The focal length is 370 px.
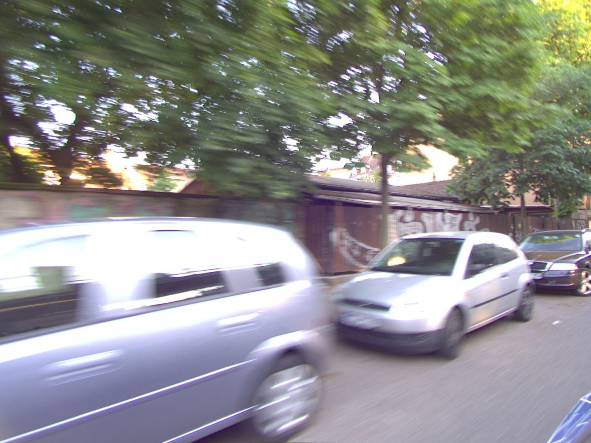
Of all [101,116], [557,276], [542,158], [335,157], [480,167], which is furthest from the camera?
[480,167]

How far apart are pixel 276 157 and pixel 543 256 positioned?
6.43 meters

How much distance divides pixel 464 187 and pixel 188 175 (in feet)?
47.1

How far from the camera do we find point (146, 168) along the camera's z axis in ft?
34.9

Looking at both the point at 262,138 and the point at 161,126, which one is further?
the point at 262,138

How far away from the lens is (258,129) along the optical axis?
5155mm

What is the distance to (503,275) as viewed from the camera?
5229mm

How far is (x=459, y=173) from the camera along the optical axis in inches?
731

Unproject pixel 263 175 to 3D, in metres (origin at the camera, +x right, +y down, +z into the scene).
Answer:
(-0.52, -0.72, 5.94)

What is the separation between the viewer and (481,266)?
15.6ft

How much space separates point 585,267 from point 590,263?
0.69 metres

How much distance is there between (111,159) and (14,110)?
627 centimetres

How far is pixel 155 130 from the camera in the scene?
5.30 meters

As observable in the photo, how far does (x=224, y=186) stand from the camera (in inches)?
217

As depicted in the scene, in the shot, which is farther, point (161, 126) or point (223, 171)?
point (223, 171)

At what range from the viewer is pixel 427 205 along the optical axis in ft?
39.7

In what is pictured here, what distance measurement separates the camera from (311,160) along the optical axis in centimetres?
648

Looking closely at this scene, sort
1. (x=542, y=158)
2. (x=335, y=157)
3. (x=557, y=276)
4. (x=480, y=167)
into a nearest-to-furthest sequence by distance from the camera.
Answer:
(x=335, y=157) → (x=557, y=276) → (x=542, y=158) → (x=480, y=167)

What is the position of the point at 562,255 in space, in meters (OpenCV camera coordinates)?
(5.80, 0.71, 7.96)

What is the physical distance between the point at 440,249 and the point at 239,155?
3.62 meters

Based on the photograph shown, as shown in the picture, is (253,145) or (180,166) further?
(253,145)

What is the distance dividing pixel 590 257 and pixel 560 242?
3.29ft

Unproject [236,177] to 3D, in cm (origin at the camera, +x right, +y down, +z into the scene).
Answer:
(-92, -67, 568)
